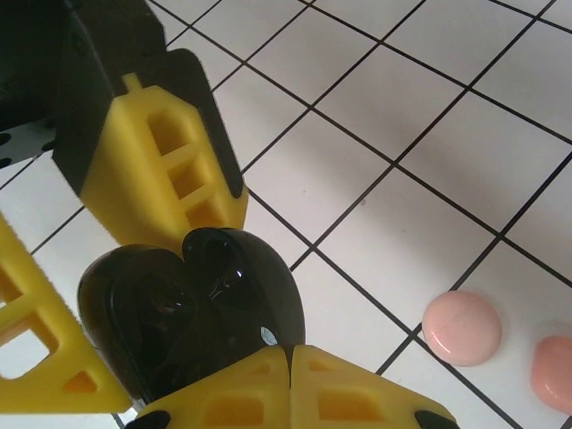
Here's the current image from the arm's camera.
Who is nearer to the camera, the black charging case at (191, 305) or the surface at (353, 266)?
The black charging case at (191, 305).
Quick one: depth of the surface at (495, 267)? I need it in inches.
Approximately 11.3 in.
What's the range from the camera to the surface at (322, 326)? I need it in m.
Approximately 0.294 m.
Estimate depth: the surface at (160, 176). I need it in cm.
Approximately 9.0 cm.
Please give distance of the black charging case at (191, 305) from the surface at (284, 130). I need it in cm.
Approximately 30.5 cm.
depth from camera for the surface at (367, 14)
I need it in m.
Approximately 0.415 m.
